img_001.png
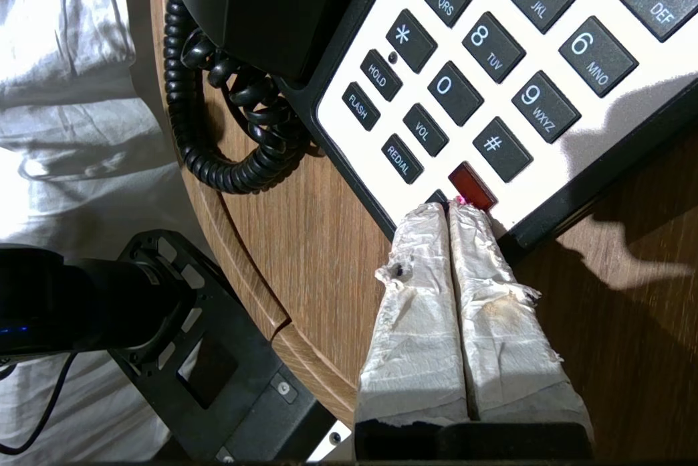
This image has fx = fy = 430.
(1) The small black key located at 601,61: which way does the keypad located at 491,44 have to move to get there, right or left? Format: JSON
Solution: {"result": "right"}
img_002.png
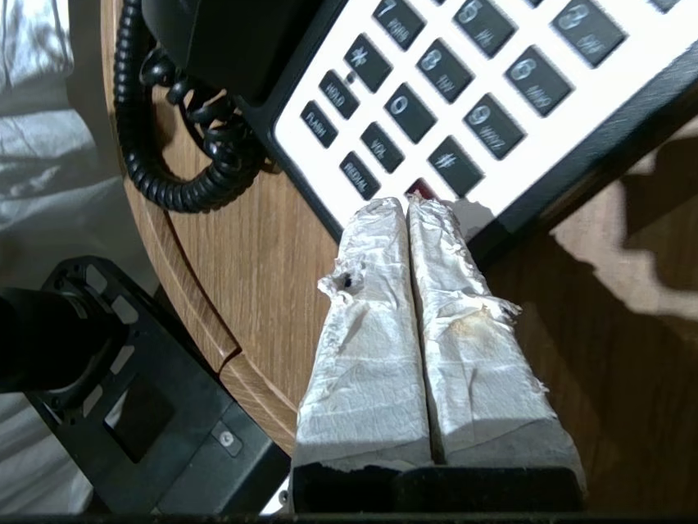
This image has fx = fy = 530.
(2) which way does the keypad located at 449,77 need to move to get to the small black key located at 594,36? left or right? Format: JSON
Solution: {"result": "right"}
